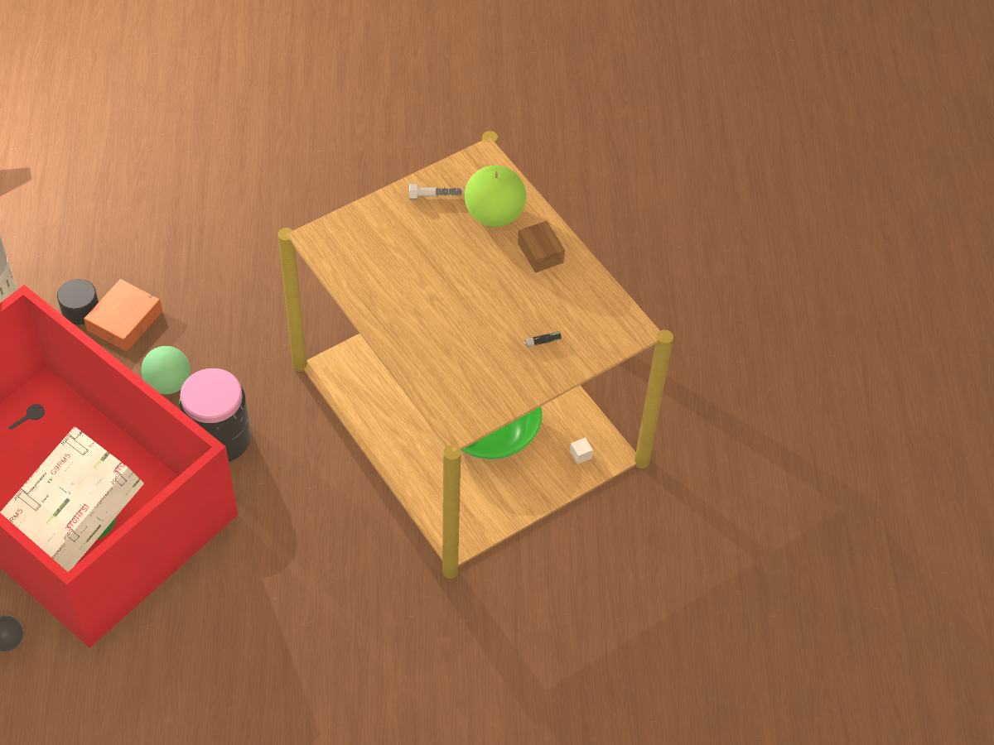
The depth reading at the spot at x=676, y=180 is 271 centimeters.
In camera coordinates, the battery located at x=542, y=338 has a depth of 215 centimeters.
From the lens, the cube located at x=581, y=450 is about 239 centimeters away.
